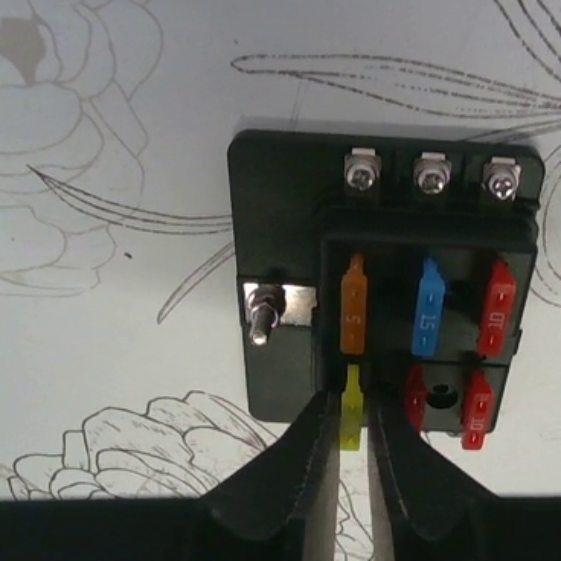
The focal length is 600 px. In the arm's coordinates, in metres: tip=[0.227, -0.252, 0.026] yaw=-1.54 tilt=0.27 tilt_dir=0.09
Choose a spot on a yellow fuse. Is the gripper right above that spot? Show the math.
Yellow fuse: pixel (351, 403)
Where the gripper would land: (333, 403)
Gap right in the image ≈ 0.004 m
Gap up in the image ≈ 0.004 m
Image right, in the arm's axes = (cos(yaw), sin(yaw)) = (cos(-1.54), sin(-1.54)) = (0.031, -1.000)
Image up, in the arm's axes = (-sin(yaw), cos(yaw)) = (1.000, 0.031)
Move = gap right * image right + gap up * image up = 0.004 * (0.031, -1.000) + 0.004 * (1.000, 0.031) = (0.004, -0.004) m
Target = tip + move = (0.227, -0.252) + (0.004, -0.004) = (0.231, -0.256) m
Length of the move = sqrt(0.004^2 + (-0.004)^2) = 0.006 m
Lined up (within 0.02 m)? 0.006 < 0.02, so yes
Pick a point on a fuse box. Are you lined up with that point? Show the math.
Fuse box: pixel (389, 269)
Where the gripper would land: (333, 403)
Gap right in the image ≈ 0.013 m
Gap up in the image ≈ 0.037 m
Image right, in the arm's axes = (cos(yaw), sin(yaw)) = (cos(-1.54), sin(-1.54)) = (0.031, -1.000)
Image up, in the arm's axes = (-sin(yaw), cos(yaw)) = (1.000, 0.031)
Move = gap right * image right + gap up * image up = 0.013 * (0.031, -1.000) + 0.037 * (1.000, 0.031) = (0.037, -0.012) m
Target = tip + move = (0.227, -0.252) + (0.037, -0.012) = (0.264, -0.264) m
Length of the move = sqrt(0.037^2 + (-0.012)^2) = 0.039 m
Lined up (within 0.02 m)? 0.039 >= 0.02, so no
